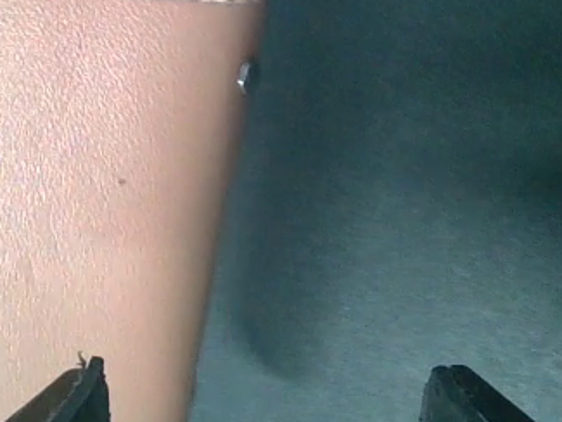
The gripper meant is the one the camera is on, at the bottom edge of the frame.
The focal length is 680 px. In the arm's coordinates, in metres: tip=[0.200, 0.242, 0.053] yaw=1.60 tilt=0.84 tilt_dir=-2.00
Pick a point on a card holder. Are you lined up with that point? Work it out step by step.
Card holder: pixel (2, 165)
Going straight down, the gripper lands at: (439, 322)
Offset right in the picture ≈ -0.046 m
Offset up in the picture ≈ 0.031 m
Picture right, in the arm's axes = (cos(yaw), sin(yaw)) = (cos(1.60), sin(1.60)) = (-0.029, 1.000)
Picture up, in the arm's axes = (-sin(yaw), cos(yaw)) = (-1.000, -0.029)
Move = offset right × picture right + offset up × picture up = -0.046 × (-0.029, 1.000) + 0.031 × (-1.000, -0.029) = (-0.030, -0.047) m
Target = tip + move = (0.200, 0.242) + (-0.030, -0.047) = (0.170, 0.195) m
Distance to move = √((-0.030)² + (-0.047)²) = 0.056 m
Lined up (within 0.02 m)? 0.056 ≥ 0.02, so no
